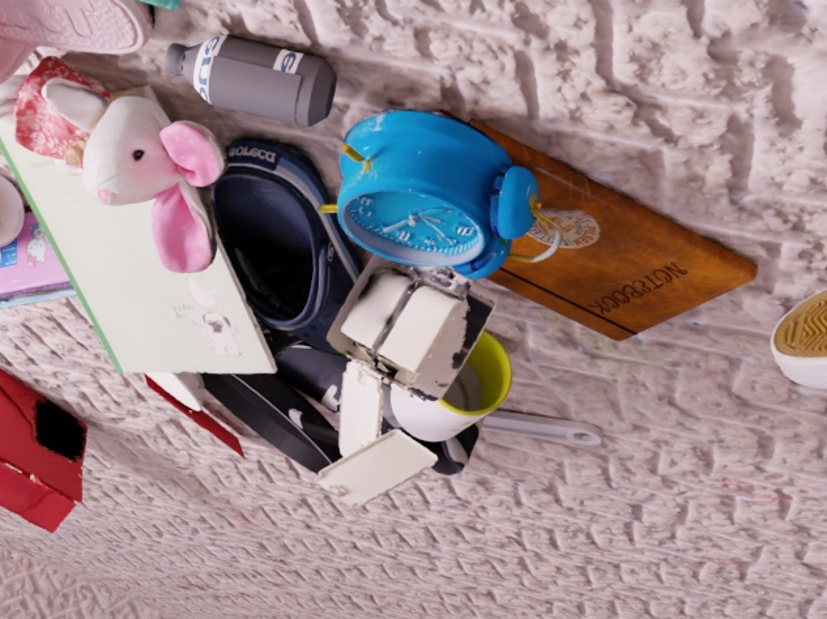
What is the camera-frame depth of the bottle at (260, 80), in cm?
77.5
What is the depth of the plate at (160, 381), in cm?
118.9
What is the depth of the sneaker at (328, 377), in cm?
116.4
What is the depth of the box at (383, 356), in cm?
91.6
